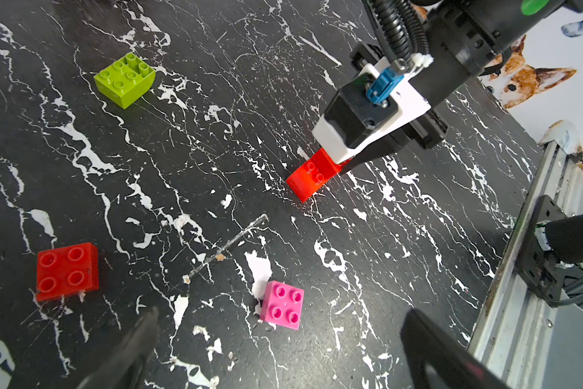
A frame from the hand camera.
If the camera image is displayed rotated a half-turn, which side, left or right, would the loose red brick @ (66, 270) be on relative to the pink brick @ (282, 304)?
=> Right
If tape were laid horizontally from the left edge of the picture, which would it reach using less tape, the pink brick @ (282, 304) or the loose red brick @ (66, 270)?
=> The loose red brick
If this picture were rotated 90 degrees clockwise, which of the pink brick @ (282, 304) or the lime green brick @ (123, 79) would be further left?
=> The pink brick
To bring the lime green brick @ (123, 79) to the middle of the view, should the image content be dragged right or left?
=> Right
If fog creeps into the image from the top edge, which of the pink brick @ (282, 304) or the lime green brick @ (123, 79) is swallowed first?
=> The lime green brick
